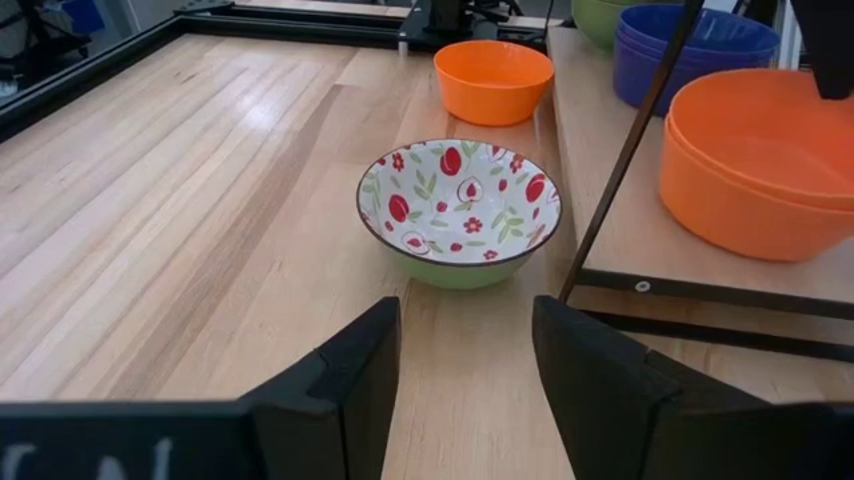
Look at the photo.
### Which answer, right or left, is the mistaken side of the gripper where the thin black bar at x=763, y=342 sits in the camera view?
left

### For someone being photographed and looking back at this camera, is the thin black bar on their left or right?
left

